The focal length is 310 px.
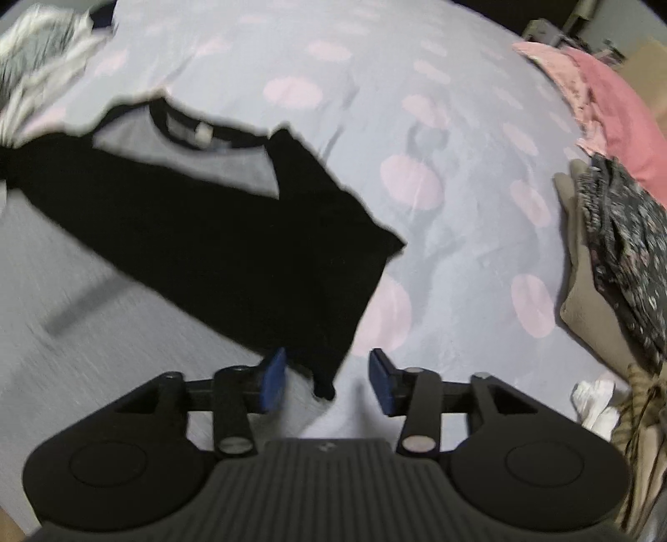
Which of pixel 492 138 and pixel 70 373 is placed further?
pixel 492 138

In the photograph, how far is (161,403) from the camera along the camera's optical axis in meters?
0.07

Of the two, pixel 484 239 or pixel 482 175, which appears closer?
pixel 484 239

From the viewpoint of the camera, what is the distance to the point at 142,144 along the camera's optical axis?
0.819 feet

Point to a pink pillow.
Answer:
(617, 117)

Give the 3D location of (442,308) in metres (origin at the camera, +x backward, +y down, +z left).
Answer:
(-0.246, 0.022, -0.095)

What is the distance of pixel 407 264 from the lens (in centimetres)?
25.7

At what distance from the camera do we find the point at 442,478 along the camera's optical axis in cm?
4.5

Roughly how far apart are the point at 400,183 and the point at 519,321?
0.18 metres

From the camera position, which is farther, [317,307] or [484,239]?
[484,239]

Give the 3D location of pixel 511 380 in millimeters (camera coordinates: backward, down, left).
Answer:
(-231, 85, -161)

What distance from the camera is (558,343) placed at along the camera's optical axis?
0.834 ft

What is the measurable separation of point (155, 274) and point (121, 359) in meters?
0.07

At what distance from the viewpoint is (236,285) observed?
0.22m

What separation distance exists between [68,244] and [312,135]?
256 mm

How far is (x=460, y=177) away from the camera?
1.036ft

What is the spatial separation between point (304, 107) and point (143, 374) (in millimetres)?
307

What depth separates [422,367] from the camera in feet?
0.73
